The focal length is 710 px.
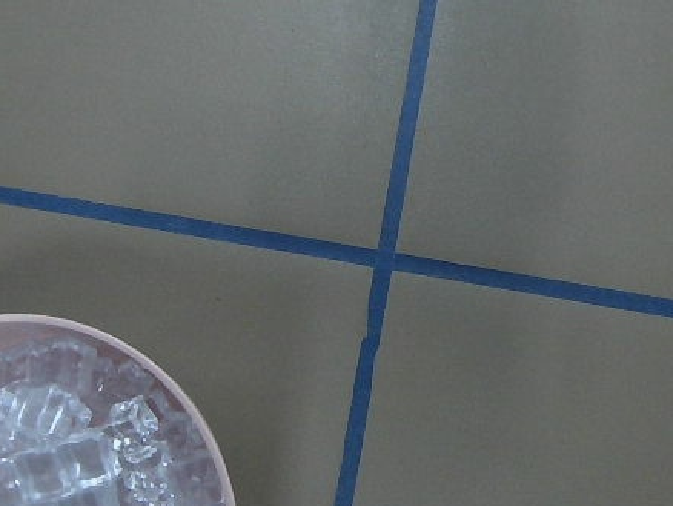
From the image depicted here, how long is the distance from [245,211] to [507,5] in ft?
0.652

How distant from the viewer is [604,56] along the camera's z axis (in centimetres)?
41.8

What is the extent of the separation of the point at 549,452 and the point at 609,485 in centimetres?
3.6

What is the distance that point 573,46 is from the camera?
1.375ft

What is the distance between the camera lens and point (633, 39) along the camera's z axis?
1.375ft

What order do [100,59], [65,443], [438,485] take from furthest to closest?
[100,59], [438,485], [65,443]

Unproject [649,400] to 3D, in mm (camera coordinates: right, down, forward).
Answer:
(172, 81, 398)

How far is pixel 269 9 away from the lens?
0.424 meters

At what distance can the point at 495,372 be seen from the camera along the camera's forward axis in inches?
15.75

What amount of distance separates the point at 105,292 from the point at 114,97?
0.383 ft

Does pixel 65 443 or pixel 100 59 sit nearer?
pixel 65 443

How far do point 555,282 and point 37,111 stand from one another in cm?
31.9

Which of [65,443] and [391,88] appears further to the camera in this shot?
[391,88]

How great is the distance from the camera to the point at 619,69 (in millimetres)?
417

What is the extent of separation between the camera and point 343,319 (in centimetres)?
40.4

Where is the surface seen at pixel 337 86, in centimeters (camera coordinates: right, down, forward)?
(0.0, -9.8, 41.8)

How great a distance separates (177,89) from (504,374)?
25.1 centimetres

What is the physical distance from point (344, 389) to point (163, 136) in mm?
182

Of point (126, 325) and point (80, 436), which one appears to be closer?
point (80, 436)

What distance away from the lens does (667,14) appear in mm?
420

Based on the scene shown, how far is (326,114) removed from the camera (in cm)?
41.7

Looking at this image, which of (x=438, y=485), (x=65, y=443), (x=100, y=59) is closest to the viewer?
(x=65, y=443)

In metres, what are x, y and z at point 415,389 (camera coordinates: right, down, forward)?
(0.044, 0.076, 0.400)
